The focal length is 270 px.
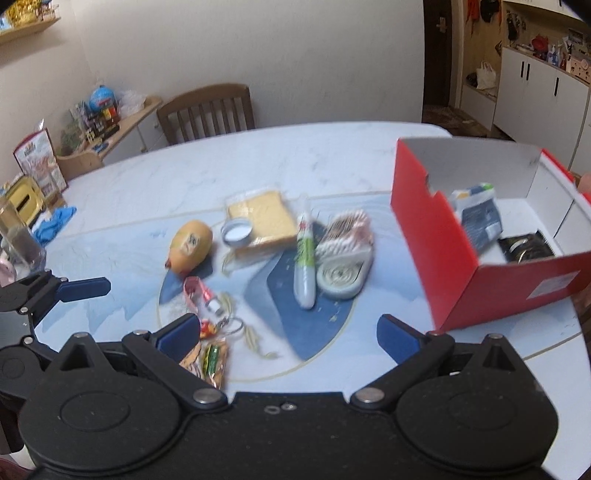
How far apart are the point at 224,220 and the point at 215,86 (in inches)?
36.73

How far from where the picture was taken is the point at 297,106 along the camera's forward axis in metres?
1.163

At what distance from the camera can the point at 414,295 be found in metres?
0.275

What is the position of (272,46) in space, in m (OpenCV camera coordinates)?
(-0.078, -0.894, 0.943)

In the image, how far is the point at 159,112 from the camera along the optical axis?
40.70 inches

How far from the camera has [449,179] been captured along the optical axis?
1.095 feet

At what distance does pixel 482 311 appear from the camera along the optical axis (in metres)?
0.211

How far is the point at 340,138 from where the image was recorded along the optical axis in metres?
0.537

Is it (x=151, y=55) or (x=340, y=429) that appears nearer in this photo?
(x=340, y=429)

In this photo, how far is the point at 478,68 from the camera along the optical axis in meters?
1.818

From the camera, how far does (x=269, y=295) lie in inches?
11.94

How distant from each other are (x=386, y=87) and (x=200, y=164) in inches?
40.74

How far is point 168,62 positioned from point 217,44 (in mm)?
241

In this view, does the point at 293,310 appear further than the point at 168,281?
No

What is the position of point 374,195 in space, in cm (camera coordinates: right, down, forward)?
(12.8, -8.8, 39.7)

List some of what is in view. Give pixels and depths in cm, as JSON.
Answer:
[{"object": "blue mat", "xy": [284, 295], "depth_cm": 30.1}, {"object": "chair", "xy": [207, 113], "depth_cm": 112.3}, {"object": "table", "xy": [314, 155], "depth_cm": 49.9}, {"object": "small tin", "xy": [236, 232], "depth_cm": 32.0}, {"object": "white-green tube", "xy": [305, 266], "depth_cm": 29.2}, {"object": "red box", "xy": [491, 236], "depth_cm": 28.3}]

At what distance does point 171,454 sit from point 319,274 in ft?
0.856

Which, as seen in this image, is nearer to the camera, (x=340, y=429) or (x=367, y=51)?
(x=340, y=429)
